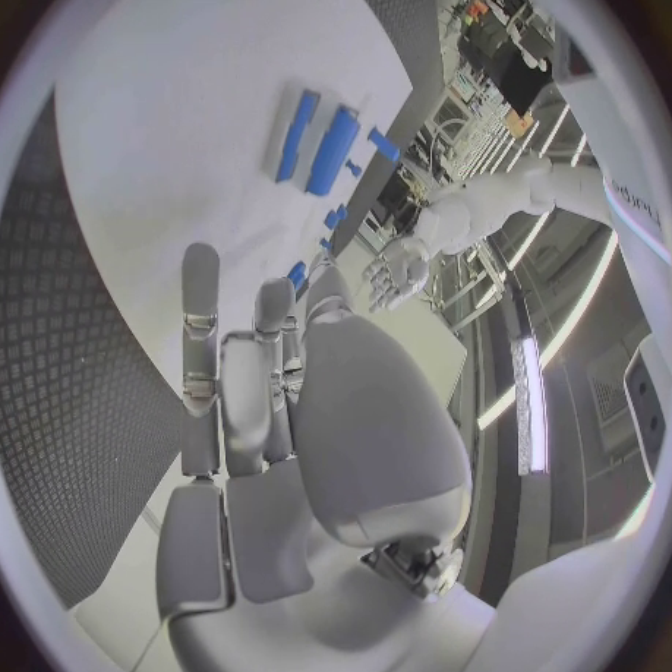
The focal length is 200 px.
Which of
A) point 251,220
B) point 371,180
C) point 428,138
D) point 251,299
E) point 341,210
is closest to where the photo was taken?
point 251,220

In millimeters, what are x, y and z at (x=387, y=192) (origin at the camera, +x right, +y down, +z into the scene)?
(499, -1097, 1668)

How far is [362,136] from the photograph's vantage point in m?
0.20

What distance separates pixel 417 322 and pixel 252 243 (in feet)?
3.93

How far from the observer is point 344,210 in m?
0.31

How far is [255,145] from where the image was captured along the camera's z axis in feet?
0.30

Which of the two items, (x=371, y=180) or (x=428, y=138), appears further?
(x=428, y=138)

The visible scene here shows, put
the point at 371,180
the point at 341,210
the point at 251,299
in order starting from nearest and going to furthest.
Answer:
the point at 251,299
the point at 341,210
the point at 371,180

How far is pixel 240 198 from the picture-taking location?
115 mm

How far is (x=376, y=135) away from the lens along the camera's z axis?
0.20 meters

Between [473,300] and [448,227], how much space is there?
239.5 cm

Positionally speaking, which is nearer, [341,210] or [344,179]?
[344,179]

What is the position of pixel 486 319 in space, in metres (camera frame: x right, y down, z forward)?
(1.884, -0.160, 2.053)

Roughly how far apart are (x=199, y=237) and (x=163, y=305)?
4.5 cm

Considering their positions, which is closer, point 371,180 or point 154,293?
point 154,293

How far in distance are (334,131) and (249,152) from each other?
64 mm

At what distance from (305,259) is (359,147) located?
0.19 meters

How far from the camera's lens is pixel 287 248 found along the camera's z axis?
0.25 metres

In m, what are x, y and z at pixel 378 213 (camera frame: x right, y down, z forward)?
(0.438, -0.998, 1.834)

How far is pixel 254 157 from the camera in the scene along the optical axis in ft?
0.32

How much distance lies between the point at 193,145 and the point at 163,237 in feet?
0.14

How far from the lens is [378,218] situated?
1852mm

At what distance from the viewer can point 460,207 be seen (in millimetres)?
321
